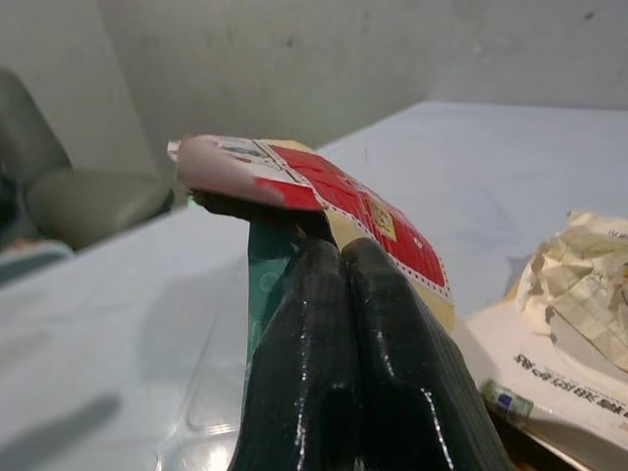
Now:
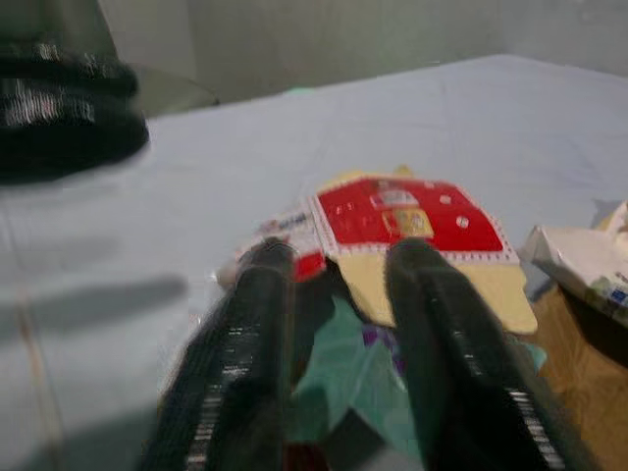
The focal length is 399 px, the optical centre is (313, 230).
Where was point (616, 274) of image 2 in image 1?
[517, 358]
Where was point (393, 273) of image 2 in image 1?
on the gripper
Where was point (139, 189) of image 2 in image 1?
[48, 343]
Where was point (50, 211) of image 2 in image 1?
out of view
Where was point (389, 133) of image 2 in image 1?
hidden
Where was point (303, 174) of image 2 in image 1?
[220, 287]
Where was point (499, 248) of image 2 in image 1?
moved
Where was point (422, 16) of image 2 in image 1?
[345, 80]
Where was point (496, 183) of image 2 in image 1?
hidden
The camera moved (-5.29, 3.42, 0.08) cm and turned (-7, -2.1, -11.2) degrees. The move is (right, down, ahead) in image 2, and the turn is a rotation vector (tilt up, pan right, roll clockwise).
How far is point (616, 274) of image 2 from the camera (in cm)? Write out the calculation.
Match in image 1: (517, 358)
Lens distortion: small
With the camera's turn undone = (517, 358) rotated by (7, 2.1, 11.2) degrees = (504, 345)
Shift in x = 504 - 616 = -112 px
Pixels from centre = 504 - 313 = 191 px
Depth = (focal length × move right - pixels from centre × move ahead) / shift = (399 × (-5.29) - 191 × 0.08) / (-112) = (-2110.71 - 15.28) / (-112) = -2125.99 / (-112) = 19.0 cm
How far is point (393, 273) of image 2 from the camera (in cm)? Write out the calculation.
Match in image 1: it moves with the camera, so can't triangulate
Depth ≈ 9.9 cm
